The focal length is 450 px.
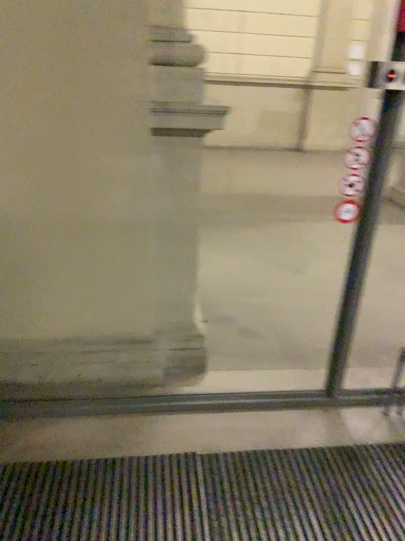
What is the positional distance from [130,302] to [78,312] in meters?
0.25

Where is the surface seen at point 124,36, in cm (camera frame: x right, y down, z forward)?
(-29, -86, 168)

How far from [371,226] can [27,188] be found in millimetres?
1424

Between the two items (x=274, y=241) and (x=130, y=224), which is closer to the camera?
(x=130, y=224)

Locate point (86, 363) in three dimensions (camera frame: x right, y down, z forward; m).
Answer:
(-0.57, 0.48, 2.19)

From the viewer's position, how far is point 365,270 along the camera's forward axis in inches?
74.0

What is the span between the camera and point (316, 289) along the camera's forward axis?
3.32 m

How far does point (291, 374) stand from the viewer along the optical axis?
7.86ft

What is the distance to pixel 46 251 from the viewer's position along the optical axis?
78.4 inches

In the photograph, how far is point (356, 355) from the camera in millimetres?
2570

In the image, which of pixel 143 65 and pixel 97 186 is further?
pixel 97 186

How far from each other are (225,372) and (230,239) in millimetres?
2055

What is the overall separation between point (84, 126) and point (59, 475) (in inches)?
53.8

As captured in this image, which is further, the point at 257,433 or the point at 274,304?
the point at 274,304

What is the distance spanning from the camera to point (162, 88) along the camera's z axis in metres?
1.81

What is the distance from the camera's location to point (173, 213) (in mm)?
2061

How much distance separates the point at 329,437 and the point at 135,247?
3.96 feet

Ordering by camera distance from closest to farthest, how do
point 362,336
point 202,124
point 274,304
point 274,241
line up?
1. point 202,124
2. point 362,336
3. point 274,304
4. point 274,241

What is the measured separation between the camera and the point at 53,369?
7.15 feet

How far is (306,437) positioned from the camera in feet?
6.43

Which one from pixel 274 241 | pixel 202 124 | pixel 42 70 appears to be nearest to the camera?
pixel 42 70

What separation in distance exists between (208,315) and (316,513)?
4.88ft

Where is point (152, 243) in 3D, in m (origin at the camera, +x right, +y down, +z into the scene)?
(-0.23, -0.10, 2.06)
